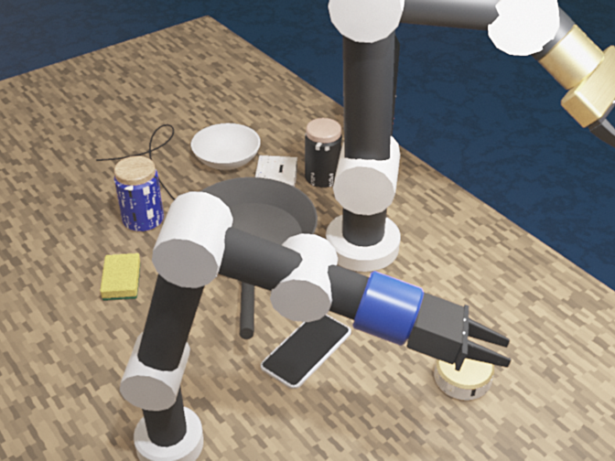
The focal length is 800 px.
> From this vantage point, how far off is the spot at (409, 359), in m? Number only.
1.21
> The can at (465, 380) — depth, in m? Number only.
1.14
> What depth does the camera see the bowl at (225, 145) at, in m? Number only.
1.63
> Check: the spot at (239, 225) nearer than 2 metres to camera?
yes
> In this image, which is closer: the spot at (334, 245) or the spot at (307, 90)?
spot at (334, 245)
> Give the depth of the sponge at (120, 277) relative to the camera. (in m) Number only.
1.31
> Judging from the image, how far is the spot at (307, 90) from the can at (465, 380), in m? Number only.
0.88
